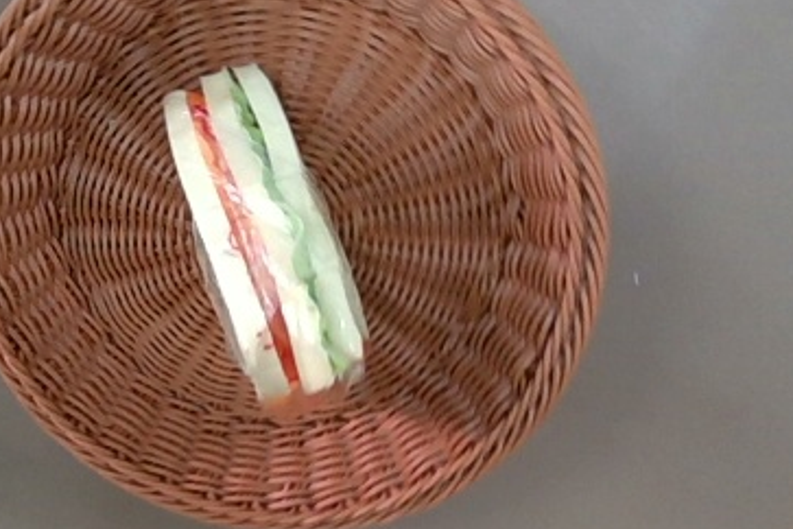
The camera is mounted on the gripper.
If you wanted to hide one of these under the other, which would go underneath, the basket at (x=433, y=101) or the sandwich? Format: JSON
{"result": "the sandwich"}

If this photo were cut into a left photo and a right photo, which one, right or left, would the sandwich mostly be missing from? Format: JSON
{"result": "right"}

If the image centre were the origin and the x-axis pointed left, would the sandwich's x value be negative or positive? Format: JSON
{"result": "positive"}

